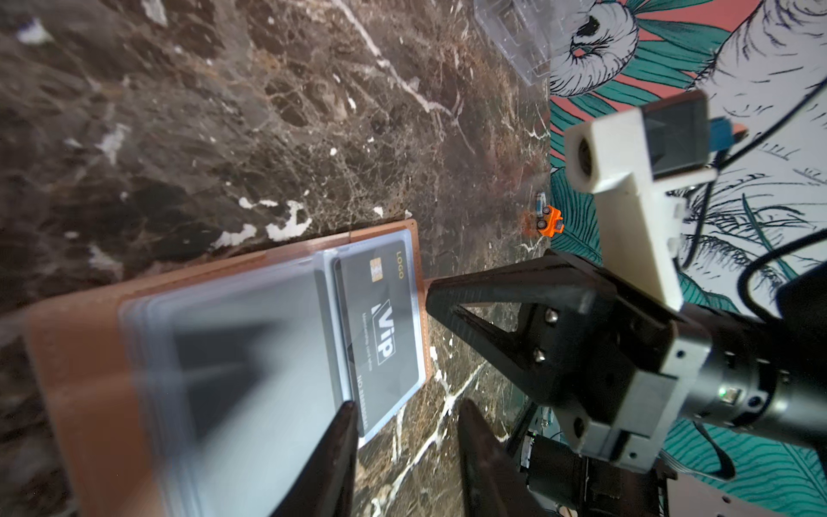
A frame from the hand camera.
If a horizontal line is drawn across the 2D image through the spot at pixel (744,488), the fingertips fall above it.
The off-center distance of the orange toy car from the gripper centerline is 23 centimetres to the right.
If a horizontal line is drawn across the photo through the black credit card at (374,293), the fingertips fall below it.
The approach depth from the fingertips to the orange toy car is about 37 centimetres.
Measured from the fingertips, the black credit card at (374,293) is 7 centimetres away.
